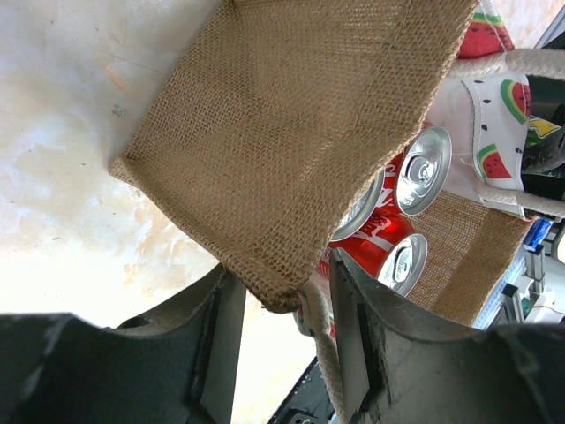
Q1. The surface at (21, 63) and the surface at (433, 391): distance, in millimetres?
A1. ~209 millimetres.

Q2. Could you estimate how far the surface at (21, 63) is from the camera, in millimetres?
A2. ~162 millimetres.

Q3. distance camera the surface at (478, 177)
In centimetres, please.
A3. ~24.1 centimetres.

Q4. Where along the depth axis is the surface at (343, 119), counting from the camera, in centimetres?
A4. ~12.6 centimetres.

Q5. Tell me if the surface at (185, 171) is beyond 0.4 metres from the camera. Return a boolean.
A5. False

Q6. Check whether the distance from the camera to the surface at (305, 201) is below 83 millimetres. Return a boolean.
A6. False

